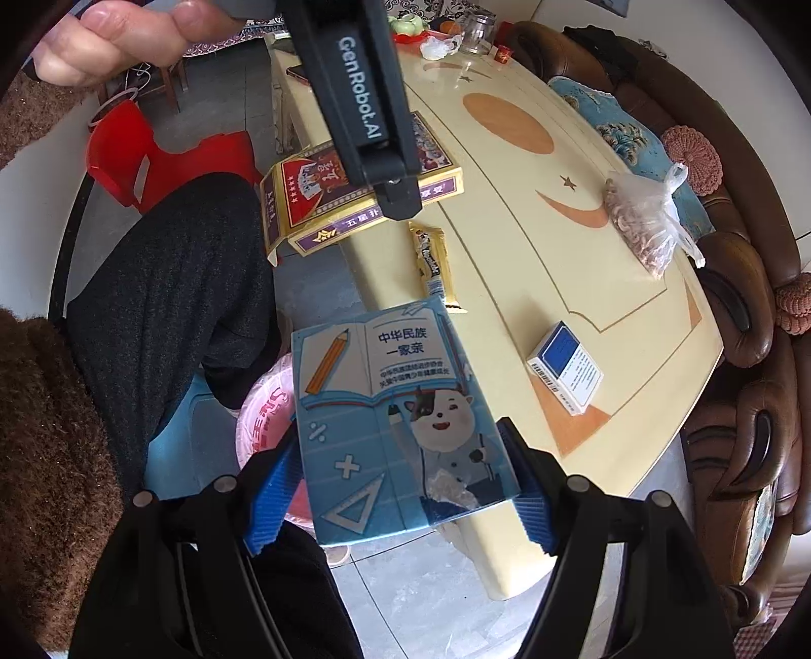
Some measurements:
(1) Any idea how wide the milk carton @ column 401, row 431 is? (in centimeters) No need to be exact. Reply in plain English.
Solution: The physical width of the milk carton @ column 401, row 431 comes out to 6cm.
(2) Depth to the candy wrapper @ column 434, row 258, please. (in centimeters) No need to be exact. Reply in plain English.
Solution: The candy wrapper @ column 434, row 258 is at a depth of 30cm.
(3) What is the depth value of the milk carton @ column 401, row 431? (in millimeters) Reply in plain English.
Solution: The milk carton @ column 401, row 431 has a depth from the camera of 93mm.
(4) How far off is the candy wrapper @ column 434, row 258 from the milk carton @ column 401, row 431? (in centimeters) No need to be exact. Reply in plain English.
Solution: Between the milk carton @ column 401, row 431 and the candy wrapper @ column 434, row 258, the distance is 23cm.
